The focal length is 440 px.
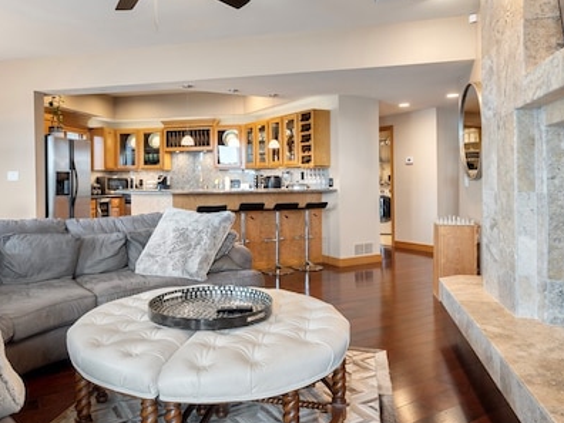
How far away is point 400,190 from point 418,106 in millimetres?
1543

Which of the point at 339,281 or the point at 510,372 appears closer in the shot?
the point at 510,372

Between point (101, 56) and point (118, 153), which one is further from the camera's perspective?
point (118, 153)

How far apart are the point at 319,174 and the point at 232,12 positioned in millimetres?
3153

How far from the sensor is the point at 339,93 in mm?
5918

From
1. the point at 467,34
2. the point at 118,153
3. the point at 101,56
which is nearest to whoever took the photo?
the point at 467,34

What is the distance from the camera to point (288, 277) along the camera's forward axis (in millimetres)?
5502

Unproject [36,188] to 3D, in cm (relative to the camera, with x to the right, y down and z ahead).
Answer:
(-313, -29, 528)

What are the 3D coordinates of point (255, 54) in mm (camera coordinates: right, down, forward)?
(-303, -1761, 4761)

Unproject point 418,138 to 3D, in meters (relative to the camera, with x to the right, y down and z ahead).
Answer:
(2.24, -1.23, 7.46)

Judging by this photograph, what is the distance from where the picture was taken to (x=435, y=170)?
282 inches

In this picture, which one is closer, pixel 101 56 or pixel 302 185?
pixel 101 56

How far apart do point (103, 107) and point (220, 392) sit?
802 cm

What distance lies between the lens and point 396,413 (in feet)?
7.61

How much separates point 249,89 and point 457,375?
3.97 meters

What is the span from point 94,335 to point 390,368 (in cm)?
184

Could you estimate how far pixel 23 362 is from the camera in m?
2.45

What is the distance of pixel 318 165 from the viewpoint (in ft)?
20.6

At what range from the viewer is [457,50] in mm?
4336

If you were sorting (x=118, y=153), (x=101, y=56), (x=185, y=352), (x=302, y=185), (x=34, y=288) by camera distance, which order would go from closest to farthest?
1. (x=185, y=352)
2. (x=34, y=288)
3. (x=101, y=56)
4. (x=302, y=185)
5. (x=118, y=153)

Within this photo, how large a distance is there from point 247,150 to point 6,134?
4.09m

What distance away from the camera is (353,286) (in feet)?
16.2

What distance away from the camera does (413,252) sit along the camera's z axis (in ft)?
24.0
